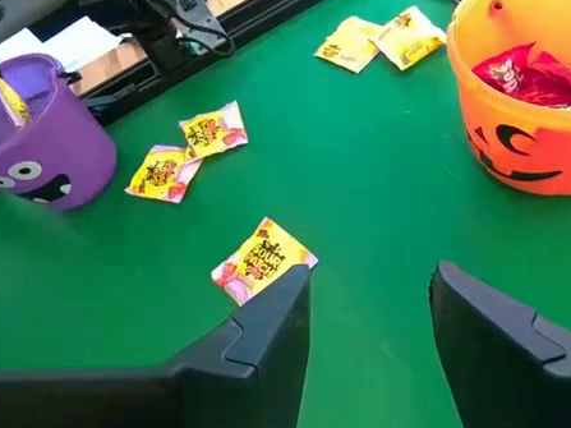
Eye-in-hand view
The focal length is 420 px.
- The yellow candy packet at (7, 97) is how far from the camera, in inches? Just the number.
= 17.0
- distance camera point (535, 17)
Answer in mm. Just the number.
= 334
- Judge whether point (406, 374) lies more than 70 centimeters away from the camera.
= no
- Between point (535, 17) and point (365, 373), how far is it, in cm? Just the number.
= 33.8
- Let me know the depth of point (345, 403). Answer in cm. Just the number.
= 32.6
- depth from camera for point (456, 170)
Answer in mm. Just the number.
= 392
